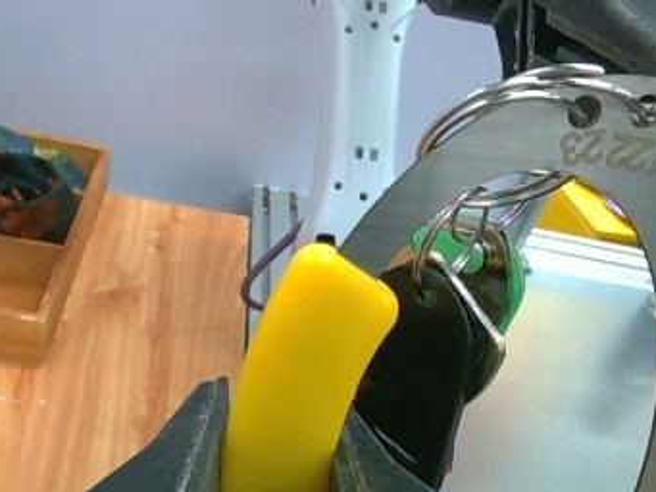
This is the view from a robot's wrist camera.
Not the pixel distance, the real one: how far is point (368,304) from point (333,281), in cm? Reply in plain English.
0.6 centimetres or so.

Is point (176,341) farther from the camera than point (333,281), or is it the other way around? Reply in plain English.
That's point (176,341).

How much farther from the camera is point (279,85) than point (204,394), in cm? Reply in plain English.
Depth difference is 64.1 centimetres.

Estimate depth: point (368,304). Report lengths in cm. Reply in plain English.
Maybe 10.2 centimetres.

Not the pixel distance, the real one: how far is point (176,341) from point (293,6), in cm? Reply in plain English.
Close to 34.0 centimetres.

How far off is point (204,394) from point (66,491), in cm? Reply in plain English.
Roughly 38.6 centimetres in a straight line.

